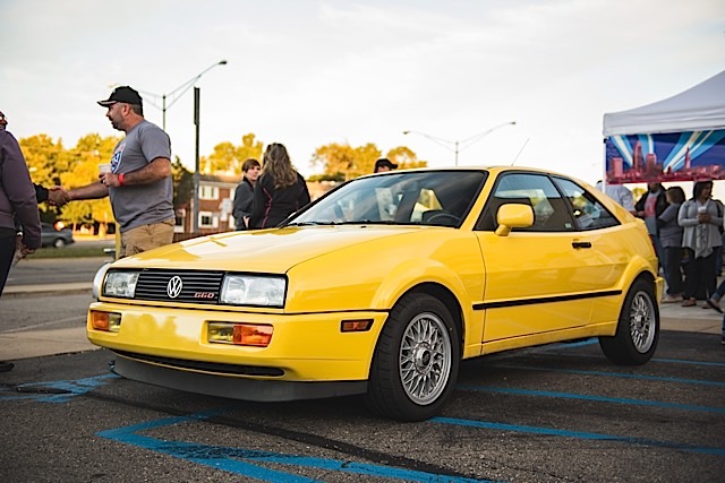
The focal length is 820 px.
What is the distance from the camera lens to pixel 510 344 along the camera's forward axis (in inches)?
198

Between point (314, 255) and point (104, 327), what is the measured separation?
129 cm

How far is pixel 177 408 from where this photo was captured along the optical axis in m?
4.59

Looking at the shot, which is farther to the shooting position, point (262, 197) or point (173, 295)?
point (262, 197)

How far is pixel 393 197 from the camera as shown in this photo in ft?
17.8

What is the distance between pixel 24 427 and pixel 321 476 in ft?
5.72

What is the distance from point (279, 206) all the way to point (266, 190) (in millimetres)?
200

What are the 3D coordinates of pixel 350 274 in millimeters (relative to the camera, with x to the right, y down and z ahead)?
(-59, 164, 4082)

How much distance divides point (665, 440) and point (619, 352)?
2.28m

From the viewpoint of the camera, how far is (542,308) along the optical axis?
5.23m

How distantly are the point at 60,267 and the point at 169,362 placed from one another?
882 inches

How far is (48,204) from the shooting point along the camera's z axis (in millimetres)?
6445

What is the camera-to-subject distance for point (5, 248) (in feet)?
18.3

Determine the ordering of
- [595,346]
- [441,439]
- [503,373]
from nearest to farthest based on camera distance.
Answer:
[441,439]
[503,373]
[595,346]

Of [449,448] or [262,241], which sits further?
[262,241]

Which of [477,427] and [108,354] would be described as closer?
[477,427]

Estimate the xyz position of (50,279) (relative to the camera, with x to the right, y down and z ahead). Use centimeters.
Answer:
(-685, 85, 1792)

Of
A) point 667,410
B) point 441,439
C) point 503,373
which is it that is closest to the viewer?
point 441,439

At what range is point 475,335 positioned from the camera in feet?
15.5

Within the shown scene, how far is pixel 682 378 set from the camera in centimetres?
569

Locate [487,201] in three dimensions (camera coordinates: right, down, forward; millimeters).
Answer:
(793, -251, 5172)

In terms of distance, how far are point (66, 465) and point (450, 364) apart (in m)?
2.04

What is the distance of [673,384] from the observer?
17.9ft
